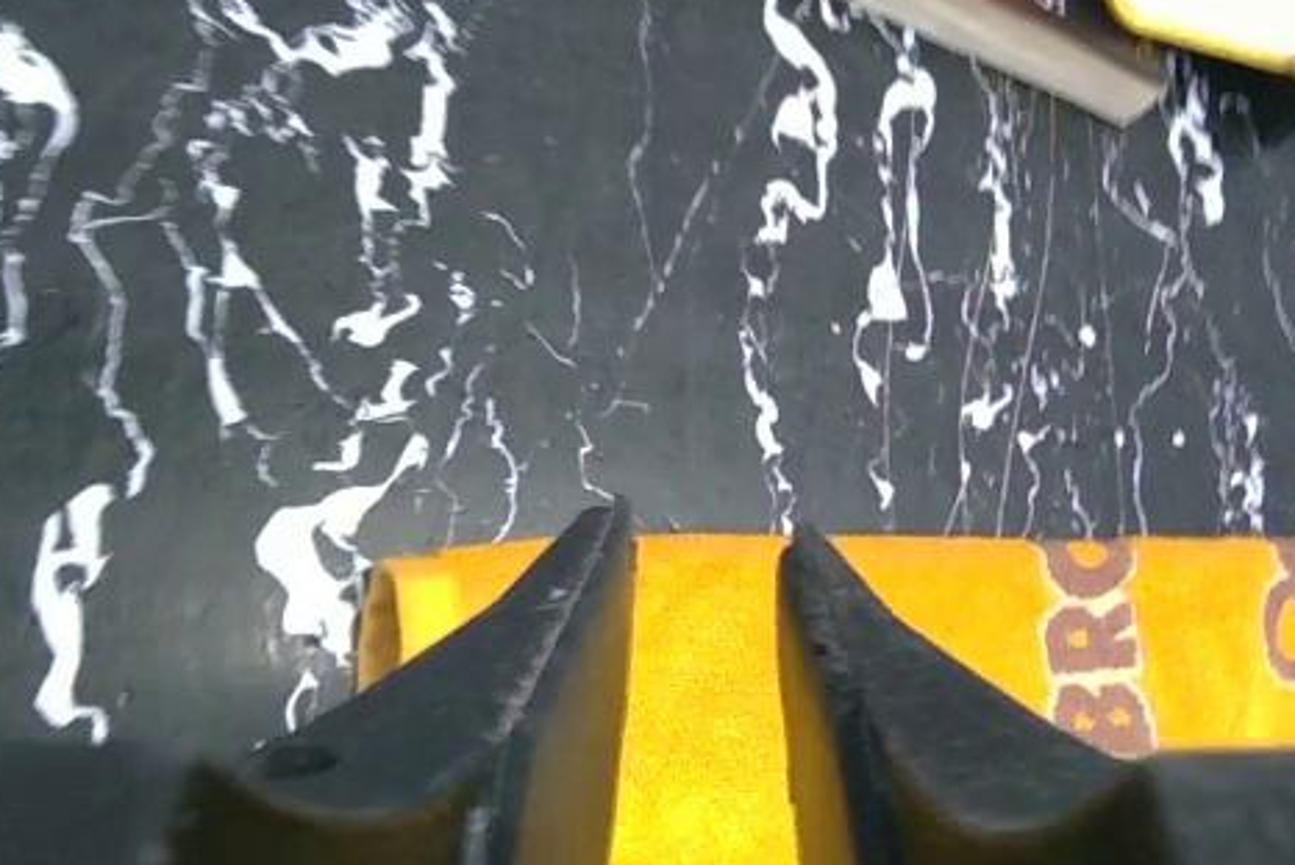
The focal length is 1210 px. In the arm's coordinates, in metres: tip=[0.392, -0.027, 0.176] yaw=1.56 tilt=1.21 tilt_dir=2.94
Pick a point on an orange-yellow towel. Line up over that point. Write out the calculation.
Orange-yellow towel: at (1182, 643)
Spot straight below the gripper: (415, 649)
Error right in the image ≈ 0.237 m
Error up in the image ≈ 0.010 m
Image right, in the arm's axes = (cos(yaw), sin(yaw)) = (cos(1.56), sin(1.56)) = (0.011, 1.000)
Image up, in the arm's axes = (-sin(yaw), cos(yaw)) = (-1.000, 0.011)
Move = error right · image right + error up · image up = 0.237 · (0.011, 1.000) + 0.010 · (-1.000, 0.011) = (-0.007, 0.237) m
Goal = tip + move = (0.392, -0.027) + (-0.007, 0.237) = (0.385, 0.210) m
Length of the move = √((-0.007)² + 0.237²) = 0.237 m
Lined up to begin with (within 0.02 m)? 0.237 ≥ 0.02, so no
